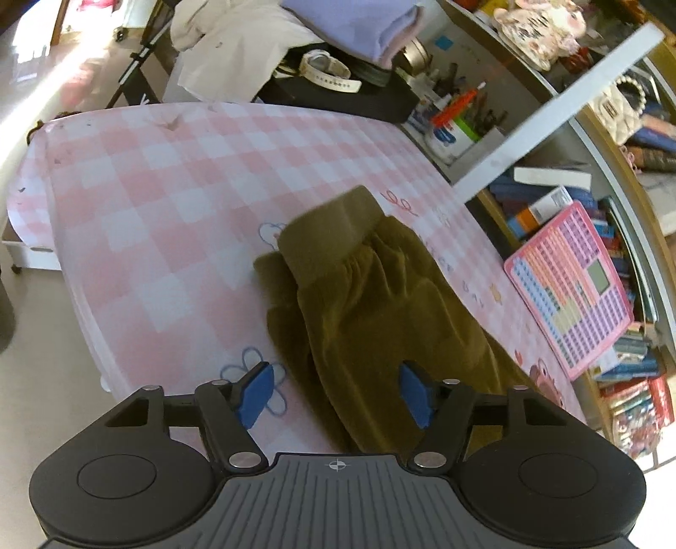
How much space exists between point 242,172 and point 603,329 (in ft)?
2.313

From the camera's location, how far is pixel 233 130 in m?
0.249

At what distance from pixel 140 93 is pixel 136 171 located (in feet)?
3.186

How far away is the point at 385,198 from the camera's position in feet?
1.160

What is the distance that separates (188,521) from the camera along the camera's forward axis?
0.127 feet

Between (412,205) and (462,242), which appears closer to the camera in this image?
(412,205)

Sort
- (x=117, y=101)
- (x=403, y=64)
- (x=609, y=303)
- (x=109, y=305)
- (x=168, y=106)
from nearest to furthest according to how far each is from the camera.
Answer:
(x=109, y=305) → (x=168, y=106) → (x=609, y=303) → (x=403, y=64) → (x=117, y=101)

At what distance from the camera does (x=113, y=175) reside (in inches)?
6.11

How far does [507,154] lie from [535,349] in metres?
0.348

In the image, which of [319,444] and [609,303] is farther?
[609,303]

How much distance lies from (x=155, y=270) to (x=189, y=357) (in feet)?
0.172

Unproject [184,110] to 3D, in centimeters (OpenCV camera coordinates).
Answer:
(-13.7, -16.1, 22.2)

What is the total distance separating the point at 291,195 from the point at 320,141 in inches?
4.85

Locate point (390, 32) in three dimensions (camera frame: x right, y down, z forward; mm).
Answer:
(77, -393, 354)

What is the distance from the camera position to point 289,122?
1.033 ft

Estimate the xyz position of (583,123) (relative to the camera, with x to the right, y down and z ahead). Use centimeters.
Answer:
(51.5, -35.3, 44.2)

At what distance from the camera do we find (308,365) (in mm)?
176

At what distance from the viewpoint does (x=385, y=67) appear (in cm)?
39.5

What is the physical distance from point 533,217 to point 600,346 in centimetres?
31.8

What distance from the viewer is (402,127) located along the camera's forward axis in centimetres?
60.4

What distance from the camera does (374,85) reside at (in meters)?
0.452

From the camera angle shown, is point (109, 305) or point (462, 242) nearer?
point (109, 305)

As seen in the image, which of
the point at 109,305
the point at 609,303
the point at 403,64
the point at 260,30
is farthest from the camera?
the point at 403,64
